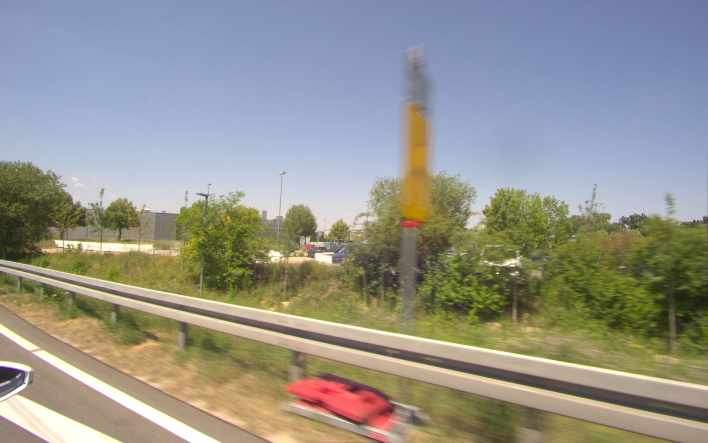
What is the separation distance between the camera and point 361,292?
15.6 m

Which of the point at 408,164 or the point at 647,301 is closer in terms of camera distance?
the point at 408,164

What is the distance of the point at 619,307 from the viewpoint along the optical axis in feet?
36.4

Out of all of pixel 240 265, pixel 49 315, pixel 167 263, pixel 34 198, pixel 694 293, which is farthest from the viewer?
pixel 34 198

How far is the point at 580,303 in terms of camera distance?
39.5 ft

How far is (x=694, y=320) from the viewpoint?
10819 mm

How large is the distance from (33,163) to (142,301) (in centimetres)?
3337

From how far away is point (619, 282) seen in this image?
440 inches

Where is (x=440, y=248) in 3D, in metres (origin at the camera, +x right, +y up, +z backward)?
(3.59, -0.82, -15.14)

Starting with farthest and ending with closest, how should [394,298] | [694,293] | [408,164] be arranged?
[394,298], [694,293], [408,164]

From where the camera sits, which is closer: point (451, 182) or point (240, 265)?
point (240, 265)

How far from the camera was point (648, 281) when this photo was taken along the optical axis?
440 inches

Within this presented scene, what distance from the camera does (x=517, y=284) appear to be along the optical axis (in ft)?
41.7

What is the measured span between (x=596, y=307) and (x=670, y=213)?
11.3 ft

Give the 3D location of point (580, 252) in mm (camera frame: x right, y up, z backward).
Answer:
(7749, -807, -12406)

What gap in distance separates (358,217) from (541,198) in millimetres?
31282

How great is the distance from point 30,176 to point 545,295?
3581 cm

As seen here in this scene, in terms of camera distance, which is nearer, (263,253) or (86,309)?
(86,309)

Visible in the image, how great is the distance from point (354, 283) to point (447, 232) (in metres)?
4.58

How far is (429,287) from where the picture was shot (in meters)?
14.3

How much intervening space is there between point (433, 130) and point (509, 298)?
11.9m

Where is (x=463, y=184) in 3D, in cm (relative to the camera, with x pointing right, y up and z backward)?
(942, 364, -3129)

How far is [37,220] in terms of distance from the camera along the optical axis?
28.2 meters
